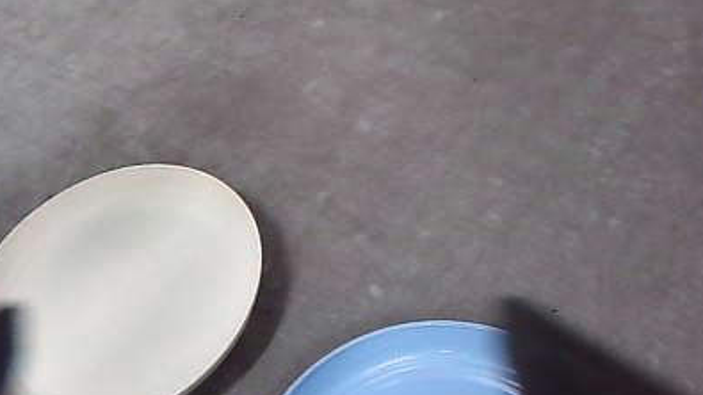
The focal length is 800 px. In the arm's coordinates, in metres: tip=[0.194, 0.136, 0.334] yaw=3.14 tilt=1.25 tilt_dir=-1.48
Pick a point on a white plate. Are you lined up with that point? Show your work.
White plate: at (123, 292)
Spot straight below the gripper: below the picture
Gap right in the picture ~ -0.169 m
Gap up in the picture ~ 0.254 m
Picture right, in the arm's axes = (cos(yaw), sin(yaw)) = (cos(3.14), sin(3.14)) = (-1.000, 0.002)
Picture up, in the arm's axes = (-sin(yaw), cos(yaw)) = (-0.002, -1.000)
Move = gap right * picture right + gap up * picture up = -0.169 * (-1.000, 0.002) + 0.254 * (-0.002, -1.000) = (0.168, -0.254) m
Goal = tip + move = (0.194, 0.136) + (0.168, -0.254) = (0.362, -0.118) m
Distance to move = sqrt(0.168**2 + (-0.254)**2) = 0.305 m
Lined up (within 0.02 m)? 0.305 >= 0.02, so no
